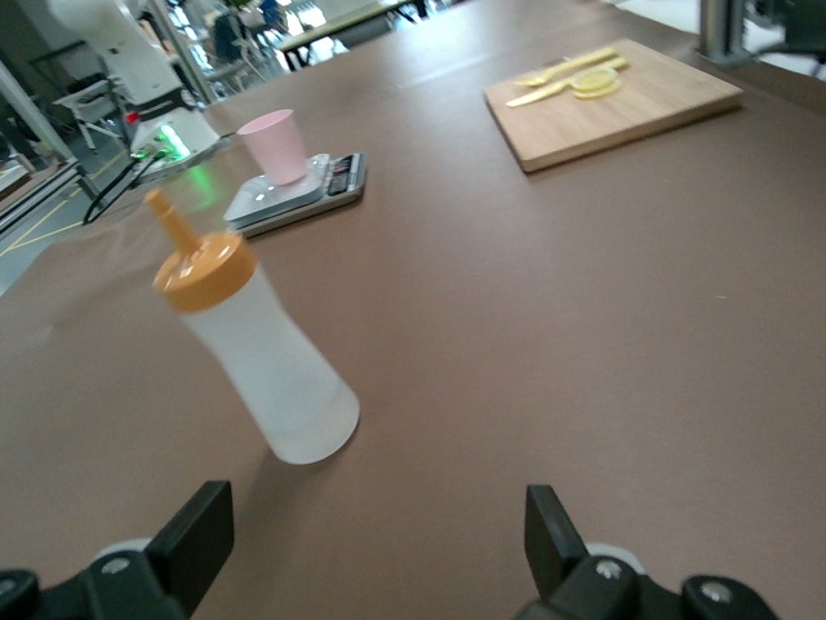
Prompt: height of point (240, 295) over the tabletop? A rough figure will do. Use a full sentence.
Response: Point (240, 295) is 14 centimeters above the tabletop.

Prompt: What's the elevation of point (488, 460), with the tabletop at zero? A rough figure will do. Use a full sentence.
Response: Relative to the tabletop, the height of point (488, 460) is 0 centimeters.

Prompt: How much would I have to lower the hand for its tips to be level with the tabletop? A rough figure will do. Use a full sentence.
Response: To bring its tips level with the tabletop, the hand must descend 12 centimeters.

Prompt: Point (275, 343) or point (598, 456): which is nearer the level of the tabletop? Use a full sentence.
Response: The one that's lower is point (598, 456).

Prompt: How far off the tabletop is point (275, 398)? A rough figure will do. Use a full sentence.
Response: Relative to the tabletop, the height of point (275, 398) is 6 centimeters.

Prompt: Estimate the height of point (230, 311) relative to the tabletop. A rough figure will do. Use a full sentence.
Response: Point (230, 311) is 13 centimeters above the tabletop.

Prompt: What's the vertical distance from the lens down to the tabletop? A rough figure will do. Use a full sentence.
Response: The camera is 26 centimeters above the tabletop.

